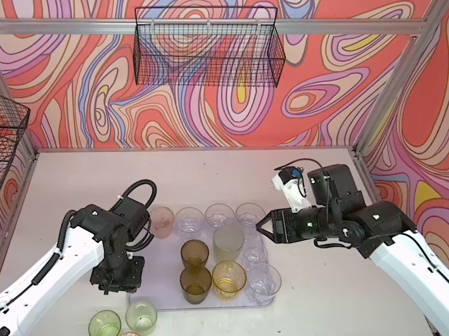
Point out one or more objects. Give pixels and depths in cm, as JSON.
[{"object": "small clear glass", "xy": [255, 254], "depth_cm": 93.1}, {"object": "clear glass", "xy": [264, 281], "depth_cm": 92.2}, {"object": "yellow glass", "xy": [229, 278], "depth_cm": 90.6}, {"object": "clear glass", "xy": [189, 221], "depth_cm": 99.3}, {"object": "green glass", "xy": [105, 326], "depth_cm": 83.8}, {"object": "pale green glass front", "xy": [229, 240], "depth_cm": 87.5}]
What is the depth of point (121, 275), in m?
0.669
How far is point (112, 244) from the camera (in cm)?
55.7
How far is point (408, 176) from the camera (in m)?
1.011
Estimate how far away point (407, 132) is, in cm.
103.3
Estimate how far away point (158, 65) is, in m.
1.033
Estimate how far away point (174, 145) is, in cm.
127.2
